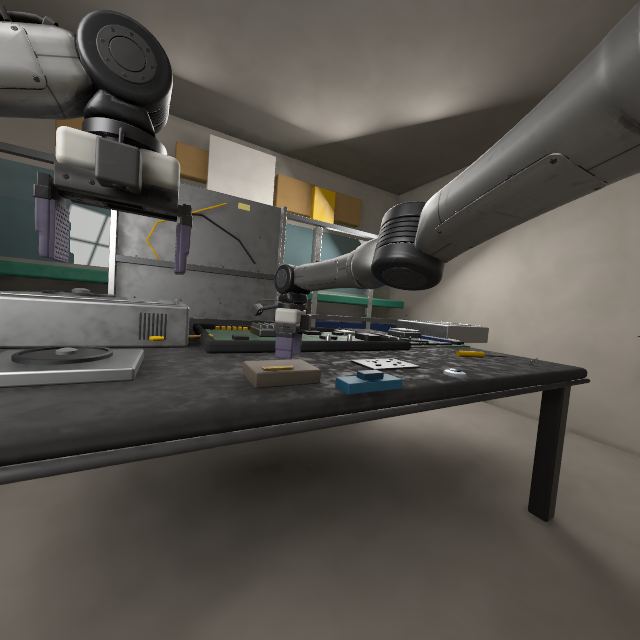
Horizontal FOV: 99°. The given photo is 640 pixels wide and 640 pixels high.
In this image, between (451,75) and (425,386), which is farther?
(451,75)

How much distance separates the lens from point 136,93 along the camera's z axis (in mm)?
248

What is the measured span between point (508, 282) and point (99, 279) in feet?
12.217

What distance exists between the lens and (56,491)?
120.3 cm

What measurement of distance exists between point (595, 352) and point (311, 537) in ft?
8.470

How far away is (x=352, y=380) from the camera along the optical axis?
2.035ft

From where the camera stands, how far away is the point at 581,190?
20.6 centimetres

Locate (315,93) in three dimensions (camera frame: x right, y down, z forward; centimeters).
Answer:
(-3.8, -190.7, 229.3)

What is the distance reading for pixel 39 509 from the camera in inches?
43.30

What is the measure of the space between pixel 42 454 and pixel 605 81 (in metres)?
0.646

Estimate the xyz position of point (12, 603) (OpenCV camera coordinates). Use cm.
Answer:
(-87.1, 80.3, 77.2)

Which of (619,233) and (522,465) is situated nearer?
(522,465)

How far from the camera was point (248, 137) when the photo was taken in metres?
2.989

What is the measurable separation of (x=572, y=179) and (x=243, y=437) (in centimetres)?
52.3

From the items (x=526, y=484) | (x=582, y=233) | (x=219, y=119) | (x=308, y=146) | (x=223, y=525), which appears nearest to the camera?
(x=223, y=525)

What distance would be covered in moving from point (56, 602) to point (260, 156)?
3441 millimetres

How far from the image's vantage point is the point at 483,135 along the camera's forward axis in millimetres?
2657

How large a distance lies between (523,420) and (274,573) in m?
2.567

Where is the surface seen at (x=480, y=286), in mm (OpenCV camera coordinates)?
(1784, -372, 3028)

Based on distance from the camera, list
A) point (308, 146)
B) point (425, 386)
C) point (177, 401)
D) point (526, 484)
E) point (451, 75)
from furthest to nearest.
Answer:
point (308, 146) > point (451, 75) > point (526, 484) > point (425, 386) > point (177, 401)

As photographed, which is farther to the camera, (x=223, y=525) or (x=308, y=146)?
(x=308, y=146)

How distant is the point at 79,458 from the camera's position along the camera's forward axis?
0.374 meters

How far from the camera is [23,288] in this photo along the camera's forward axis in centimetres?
231.6
